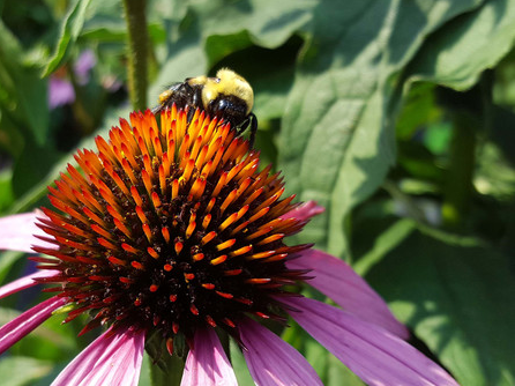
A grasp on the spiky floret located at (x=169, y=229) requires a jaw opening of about 37 mm.
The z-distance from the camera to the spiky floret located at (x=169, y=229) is 158 mm.
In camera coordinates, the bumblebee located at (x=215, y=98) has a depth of 173 mm.
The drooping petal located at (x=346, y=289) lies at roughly 170 mm from the camera.
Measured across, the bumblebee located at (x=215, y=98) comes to 8 mm.
